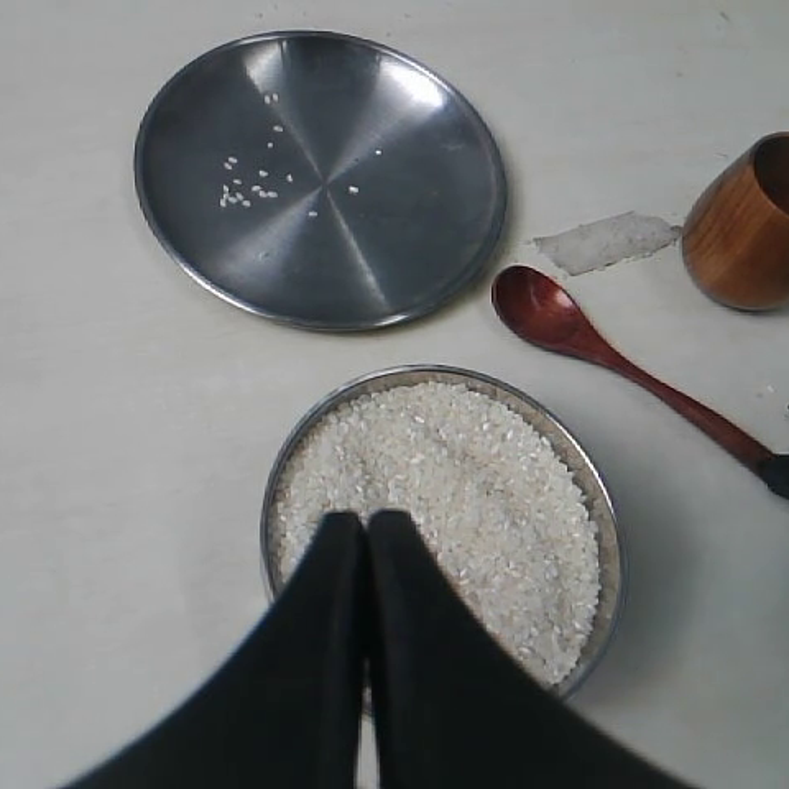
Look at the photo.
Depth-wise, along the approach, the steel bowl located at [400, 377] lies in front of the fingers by 20.8 centimeters.
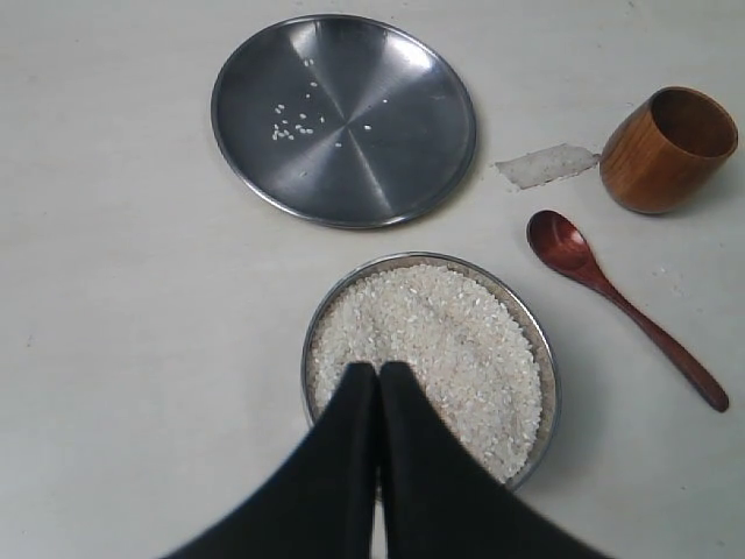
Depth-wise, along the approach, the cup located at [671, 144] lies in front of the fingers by 29.3 centimeters.
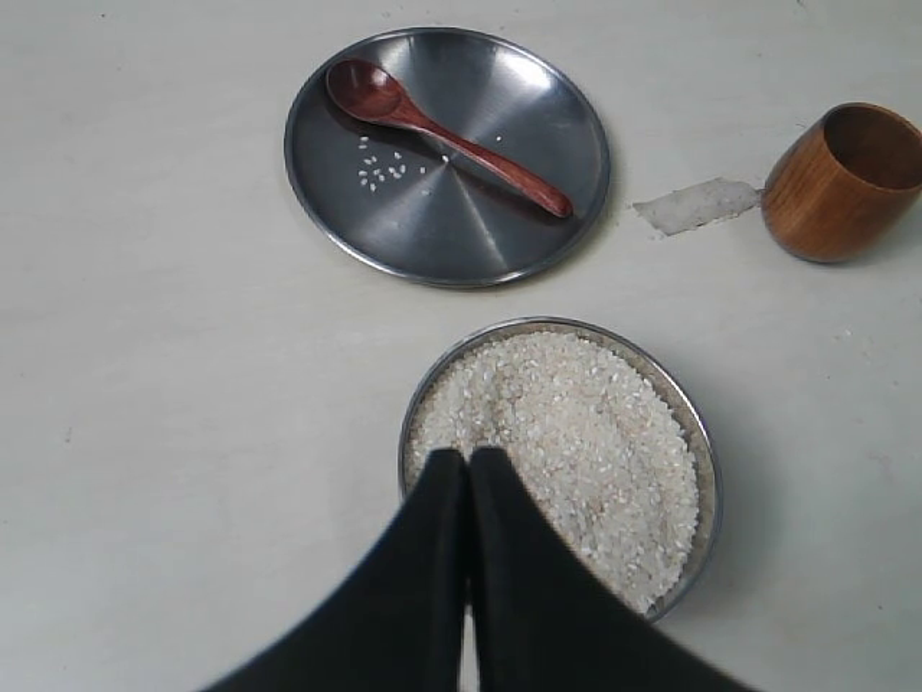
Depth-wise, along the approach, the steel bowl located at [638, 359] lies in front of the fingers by 20.4 centimeters.
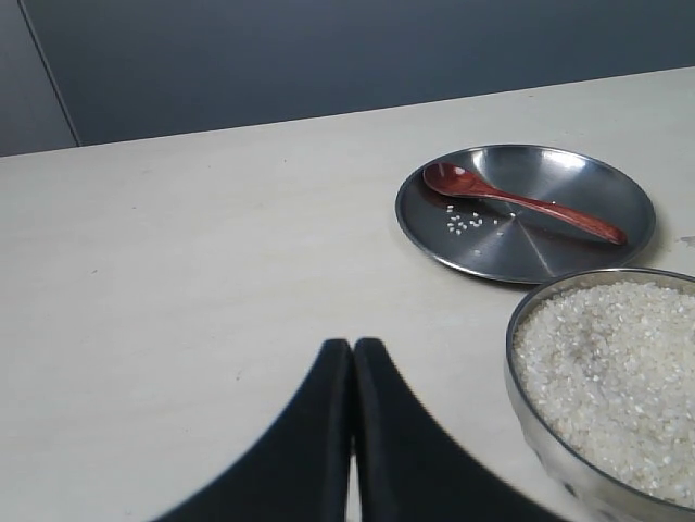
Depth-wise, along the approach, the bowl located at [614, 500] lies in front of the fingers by 5.4 centimeters.
